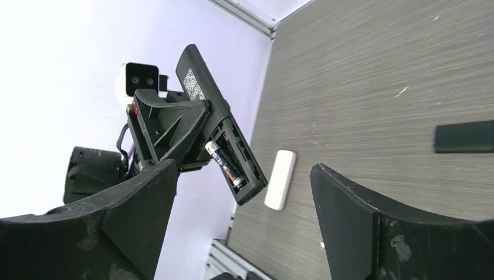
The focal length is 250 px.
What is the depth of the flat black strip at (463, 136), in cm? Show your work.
Physical span ≈ 3.9 cm
Edges: (463, 123), (464, 153)
Span in pixels = √((464 - 463)² + (153 - 123)²) = 30 px
Depth = focal length · physical span / span in pixels = 250 · 3.9 / 30 = 32.5 cm
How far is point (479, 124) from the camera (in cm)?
30.5
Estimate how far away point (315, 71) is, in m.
0.602
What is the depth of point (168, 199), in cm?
13.4
